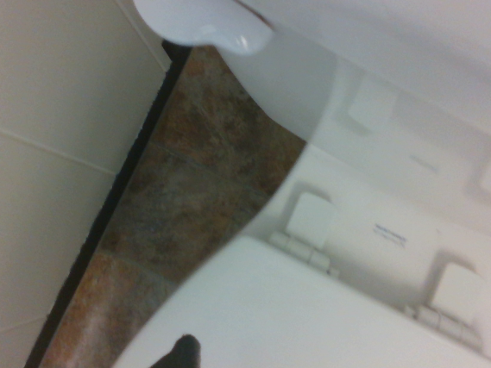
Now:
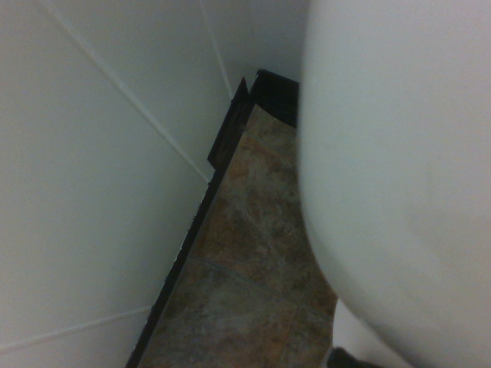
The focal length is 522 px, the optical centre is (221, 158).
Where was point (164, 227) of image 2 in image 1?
[123, 96]
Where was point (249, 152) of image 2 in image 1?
[206, 55]
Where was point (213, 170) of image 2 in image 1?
[169, 60]
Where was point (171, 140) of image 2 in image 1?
[124, 11]
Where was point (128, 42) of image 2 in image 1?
out of view
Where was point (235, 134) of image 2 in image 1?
hidden
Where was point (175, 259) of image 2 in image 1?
[137, 138]
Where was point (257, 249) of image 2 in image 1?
[210, 139]
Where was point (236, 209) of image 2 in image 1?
[194, 105]
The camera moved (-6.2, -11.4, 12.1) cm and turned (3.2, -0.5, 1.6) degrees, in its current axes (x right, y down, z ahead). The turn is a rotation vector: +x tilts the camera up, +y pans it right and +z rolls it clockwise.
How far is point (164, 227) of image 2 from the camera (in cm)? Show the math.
Same point in image 1: (123, 96)
Lens distortion: small
Without the rotation = (123, 96) rotated by (-3.2, 0.5, -1.6) degrees = (127, 128)
Disparity in y = 128 - 227 = -99 px
Pixels from centre = 128 - 158 = -30 px
Depth = (focal length × move down - pixels from centre × move ahead) / disparity = (522 × (-11.4) - (-30) × 12.1) / (-99) = (-5950.8 - (-363)) / (-99) = -5587.8 / (-99) = 56.4 cm
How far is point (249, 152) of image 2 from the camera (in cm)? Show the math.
Same point in image 1: (206, 55)
Lens distortion: small
Without the rotation = (206, 55) rotated by (-3.2, 0.5, -1.6) degrees = (208, 85)
Disparity in y = 85 - 152 = -67 px
Pixels from centre = 85 - 158 = -73 px
Depth = (focal length × move down - pixels from centre × move ahead) / disparity = (522 × (-11.4) - (-73) × 12.1) / (-67) = (-5950.8 - (-883.3)) / (-67) = -5067.5 / (-67) = 75.6 cm
